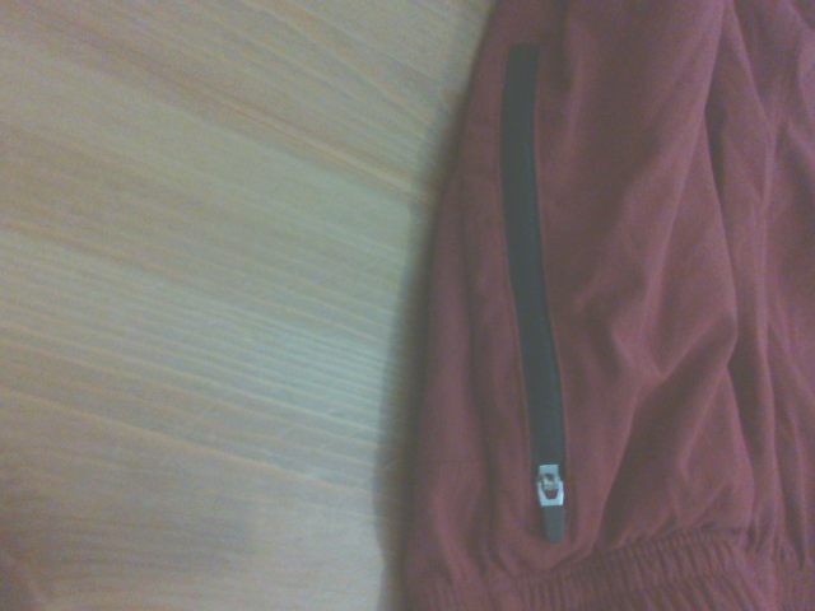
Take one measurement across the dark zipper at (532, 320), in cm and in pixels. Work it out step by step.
True span ≈ 15.6 cm
Endpoints: (515, 46), (547, 539)
Span in the image = √((547 − 515)² + (539 − 46)²) = 494 px
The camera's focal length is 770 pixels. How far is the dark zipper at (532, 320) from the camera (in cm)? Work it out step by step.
Depth = focal length × true span ÷ span in the image = 770 × 15.6 ÷ 494 = 24.3 cm
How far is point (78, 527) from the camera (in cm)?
17.6
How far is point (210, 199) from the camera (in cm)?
20.5
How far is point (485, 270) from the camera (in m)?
0.228
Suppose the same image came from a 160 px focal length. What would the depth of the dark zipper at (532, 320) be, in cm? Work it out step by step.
Depth = focal length × true span ÷ span in the image = 160 × 15.6 ÷ 494 = 5.1 cm
